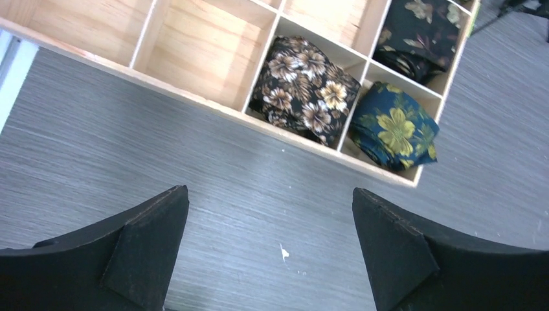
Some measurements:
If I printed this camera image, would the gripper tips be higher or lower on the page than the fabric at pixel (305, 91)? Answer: lower
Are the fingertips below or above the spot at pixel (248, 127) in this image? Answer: below
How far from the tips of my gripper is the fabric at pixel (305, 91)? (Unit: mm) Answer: 139
